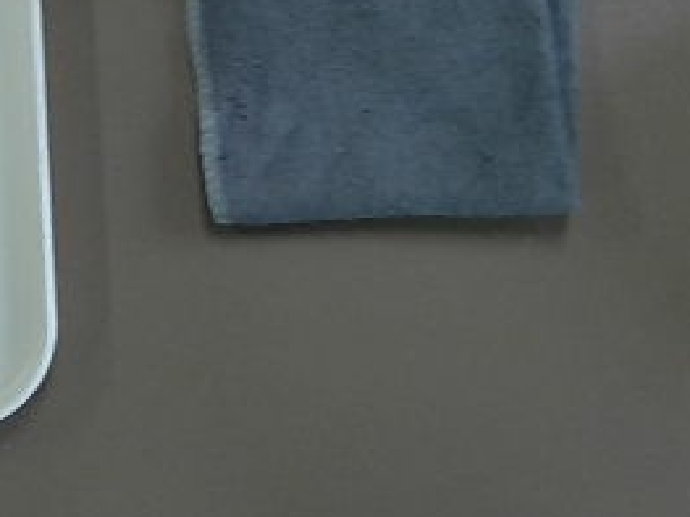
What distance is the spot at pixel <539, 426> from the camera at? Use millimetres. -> About 413 mm.
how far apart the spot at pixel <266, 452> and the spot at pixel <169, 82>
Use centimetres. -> About 13.3 cm, straight-line.
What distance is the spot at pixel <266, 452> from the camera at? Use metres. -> The camera is 0.415 m from the spot at pixel <266, 452>.
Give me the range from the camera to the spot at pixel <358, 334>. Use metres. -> Estimated at 0.417 m.
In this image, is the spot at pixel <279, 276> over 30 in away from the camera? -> no
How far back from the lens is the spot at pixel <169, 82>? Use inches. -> Looks like 16.7 in.
